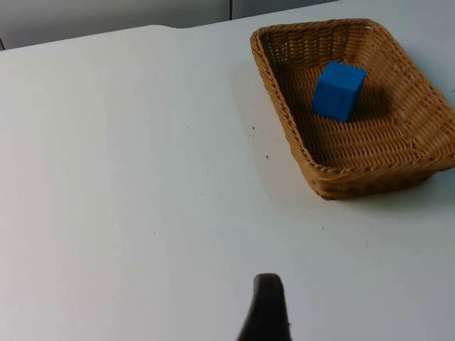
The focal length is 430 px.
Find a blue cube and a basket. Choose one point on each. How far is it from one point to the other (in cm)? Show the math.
Blue cube: pixel (340, 82), depth ≈ 54.2 cm
Basket: pixel (397, 140), depth ≈ 55.0 cm
Difference across the image ≈ 10.2 cm
Depth difference = 55.0 - 54.2 = 0.8 cm
Straight-line distance = √(difference across the image² + depth difference²) = √(10.2² + 0.8²) = 10.2 cm
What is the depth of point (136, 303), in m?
0.42
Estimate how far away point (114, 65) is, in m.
0.67
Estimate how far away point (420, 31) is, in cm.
74.4
